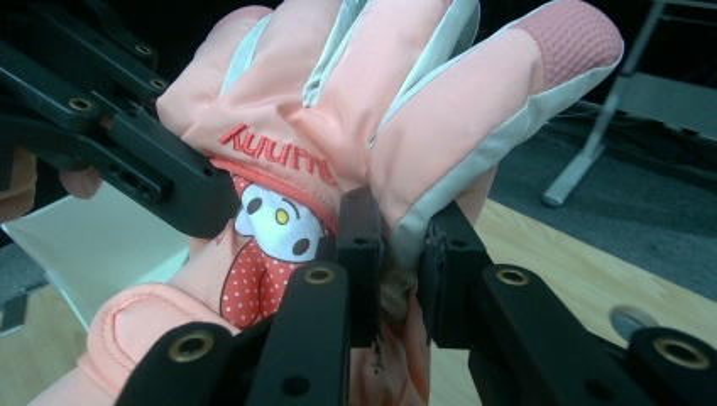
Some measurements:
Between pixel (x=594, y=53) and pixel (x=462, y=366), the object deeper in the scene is pixel (x=462, y=366).
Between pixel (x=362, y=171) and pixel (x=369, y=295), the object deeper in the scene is pixel (x=362, y=171).
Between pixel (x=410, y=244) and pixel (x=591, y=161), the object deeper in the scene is pixel (x=591, y=161).
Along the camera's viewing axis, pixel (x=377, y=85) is 9 cm out.
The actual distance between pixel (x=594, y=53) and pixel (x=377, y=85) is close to 5 cm.
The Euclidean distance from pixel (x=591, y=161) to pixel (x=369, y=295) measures 174 cm.
